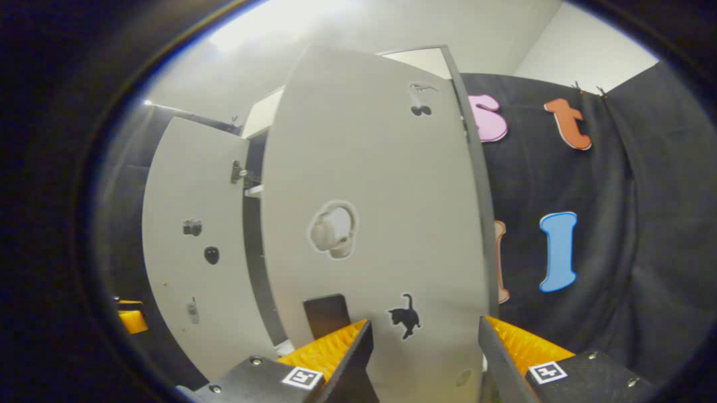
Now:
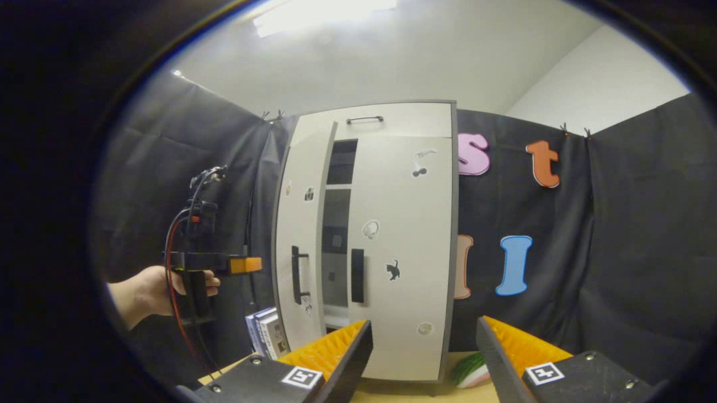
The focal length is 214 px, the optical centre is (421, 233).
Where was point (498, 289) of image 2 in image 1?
[543, 285]
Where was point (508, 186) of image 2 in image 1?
[535, 152]
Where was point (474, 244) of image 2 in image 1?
[507, 231]
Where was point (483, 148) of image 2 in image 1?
[495, 109]
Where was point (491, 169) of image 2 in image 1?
[511, 133]
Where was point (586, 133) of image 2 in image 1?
[601, 91]
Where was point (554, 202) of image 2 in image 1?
[591, 167]
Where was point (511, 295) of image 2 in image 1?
[559, 289]
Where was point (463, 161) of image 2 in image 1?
[473, 126]
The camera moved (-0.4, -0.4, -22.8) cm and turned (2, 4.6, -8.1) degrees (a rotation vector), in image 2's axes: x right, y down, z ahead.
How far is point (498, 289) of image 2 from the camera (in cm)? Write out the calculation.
Same point in image 1: (543, 285)
Lens distortion: too large to triangulate
Estimated depth ≈ 90.8 cm
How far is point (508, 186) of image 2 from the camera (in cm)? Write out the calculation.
Same point in image 1: (535, 152)
Lens distortion: too large to triangulate
Estimated depth ≈ 89.7 cm
